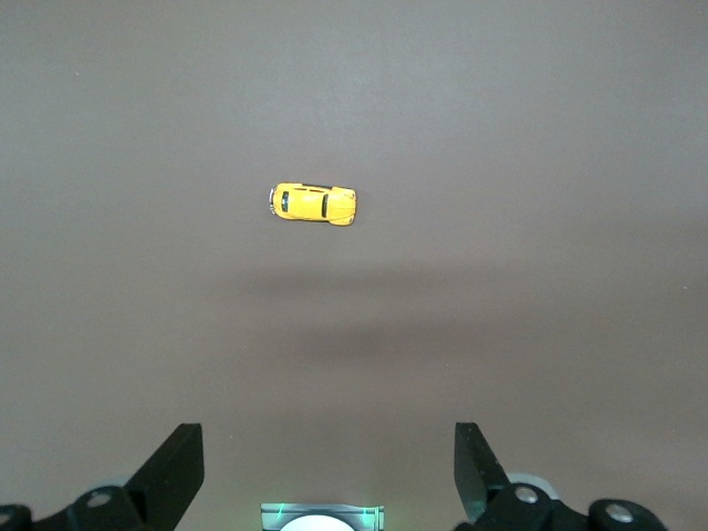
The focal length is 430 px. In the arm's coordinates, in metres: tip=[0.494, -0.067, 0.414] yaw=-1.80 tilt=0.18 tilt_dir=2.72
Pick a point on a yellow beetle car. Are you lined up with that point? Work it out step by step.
Yellow beetle car: pixel (303, 201)
Where the gripper would land: (360, 235)
Error right in the image: about -0.068 m
Error up in the image: about 0.049 m
Image right, in the arm's axes = (cos(yaw), sin(yaw)) = (cos(-1.80), sin(-1.80)) = (-0.227, -0.974)
Image up, in the arm's axes = (-sin(yaw), cos(yaw)) = (0.974, -0.227)
Move = error right * image right + error up * image up = -0.068 * (-0.227, -0.974) + 0.049 * (0.974, -0.227) = (0.063, 0.055) m
Target = tip + move = (0.494, -0.067) + (0.063, 0.055) = (0.557, -0.012) m
Length of the move = sqrt(0.063^2 + 0.055^2) = 0.084 m
Lined up (within 0.02 m)? 0.084 >= 0.02, so no
